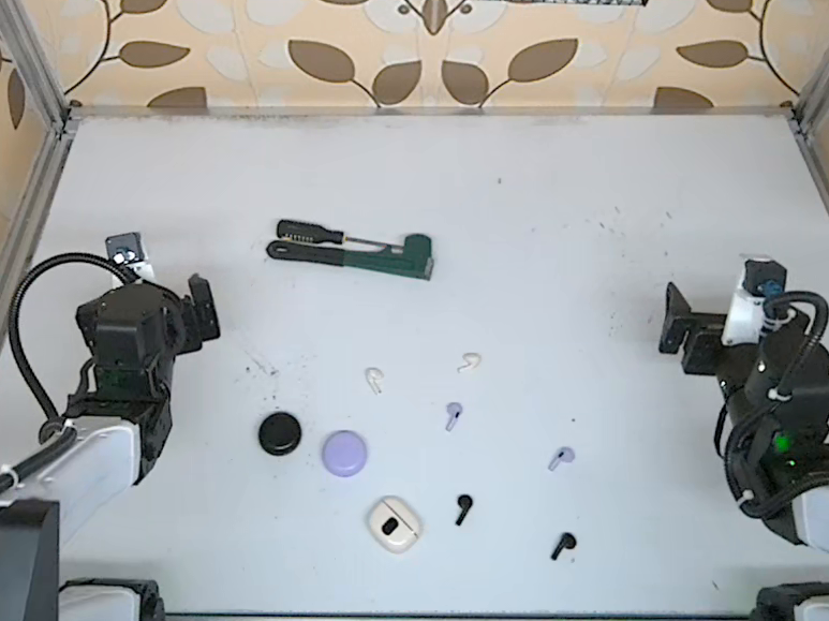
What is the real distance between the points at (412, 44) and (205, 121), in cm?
34.2
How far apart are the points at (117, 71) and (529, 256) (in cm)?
68.0
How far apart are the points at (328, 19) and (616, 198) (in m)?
0.481
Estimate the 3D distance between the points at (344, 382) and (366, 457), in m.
0.096
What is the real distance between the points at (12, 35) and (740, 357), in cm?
103.0
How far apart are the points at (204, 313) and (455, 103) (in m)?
0.575
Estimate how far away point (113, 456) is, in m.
0.608
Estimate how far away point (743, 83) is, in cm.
121.5
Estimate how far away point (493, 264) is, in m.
1.050
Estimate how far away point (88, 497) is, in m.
0.560
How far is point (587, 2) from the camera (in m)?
0.908
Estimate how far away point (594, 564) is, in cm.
81.9
